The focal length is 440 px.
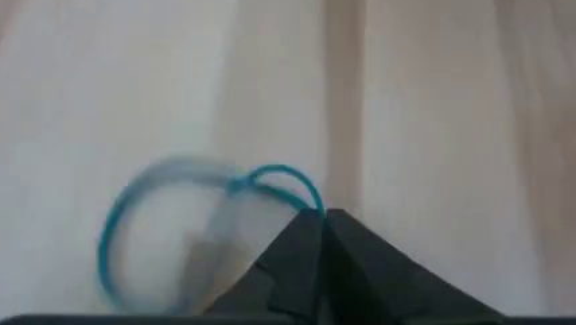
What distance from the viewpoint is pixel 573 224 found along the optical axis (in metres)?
0.109

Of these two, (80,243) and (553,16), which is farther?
(553,16)

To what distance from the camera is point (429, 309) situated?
0.062 m

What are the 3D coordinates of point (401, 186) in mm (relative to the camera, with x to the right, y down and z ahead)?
(29, 6, 113)

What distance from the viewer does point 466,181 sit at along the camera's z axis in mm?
114

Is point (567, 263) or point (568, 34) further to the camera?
point (568, 34)

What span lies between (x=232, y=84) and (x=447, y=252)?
73 millimetres

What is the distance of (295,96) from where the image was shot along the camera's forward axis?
125 millimetres

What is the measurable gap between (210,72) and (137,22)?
1.25 inches

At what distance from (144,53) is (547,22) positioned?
0.409 feet

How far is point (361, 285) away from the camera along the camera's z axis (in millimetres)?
75

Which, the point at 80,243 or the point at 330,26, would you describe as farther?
the point at 330,26

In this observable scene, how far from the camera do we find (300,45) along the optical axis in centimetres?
13.3

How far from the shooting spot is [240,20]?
0.450ft

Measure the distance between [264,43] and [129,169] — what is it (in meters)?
0.054

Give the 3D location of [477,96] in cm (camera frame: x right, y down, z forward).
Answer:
(5.4, -1.9, 12.4)

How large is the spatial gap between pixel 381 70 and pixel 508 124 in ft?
0.124

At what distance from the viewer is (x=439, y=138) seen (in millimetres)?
119

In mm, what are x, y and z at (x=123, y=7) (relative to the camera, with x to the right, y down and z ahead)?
(-54, -50, 140)

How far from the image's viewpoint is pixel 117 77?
128 mm

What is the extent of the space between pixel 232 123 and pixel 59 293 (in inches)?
2.34
